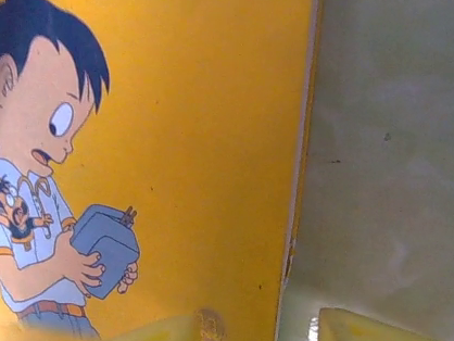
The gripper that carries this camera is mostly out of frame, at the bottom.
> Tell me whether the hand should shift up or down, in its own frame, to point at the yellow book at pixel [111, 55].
up
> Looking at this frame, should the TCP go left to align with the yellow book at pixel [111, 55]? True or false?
true
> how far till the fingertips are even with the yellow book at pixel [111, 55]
4.1 cm
